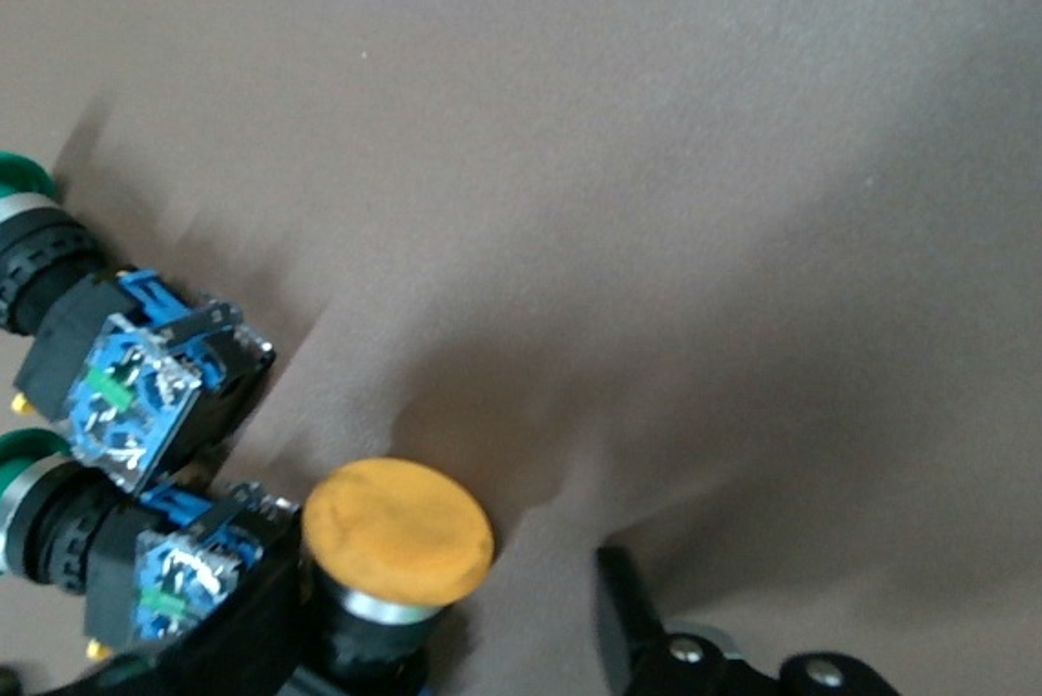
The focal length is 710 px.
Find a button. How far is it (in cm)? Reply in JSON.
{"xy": [398, 537], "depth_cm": 13.2}
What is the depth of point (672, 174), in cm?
13.0
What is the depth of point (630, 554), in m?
0.146
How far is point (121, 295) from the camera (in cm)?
14.6
